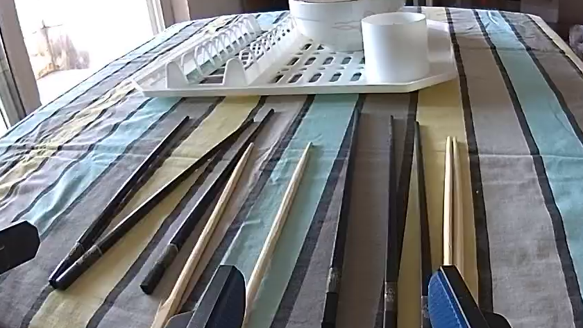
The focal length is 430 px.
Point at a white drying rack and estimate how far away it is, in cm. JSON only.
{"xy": [230, 64], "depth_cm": 44.8}
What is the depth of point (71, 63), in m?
3.097
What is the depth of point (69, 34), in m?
2.859
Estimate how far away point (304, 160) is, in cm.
32.6
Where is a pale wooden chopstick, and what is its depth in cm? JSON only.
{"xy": [172, 299], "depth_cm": 21.4}
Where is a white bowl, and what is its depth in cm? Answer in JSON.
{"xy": [327, 11], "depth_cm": 48.2}
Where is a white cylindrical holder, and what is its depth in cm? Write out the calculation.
Location: (396, 39)
Edge pixels: (363, 49), (428, 44)
Apparent size = sqrt((428 - 363)^2 + (49 - 44)^2) = 65 px
Actual size: about 6.5 cm
Depth = focal length * actual size / apparent size = 430 * 6.5 / 65 = 43.0 cm
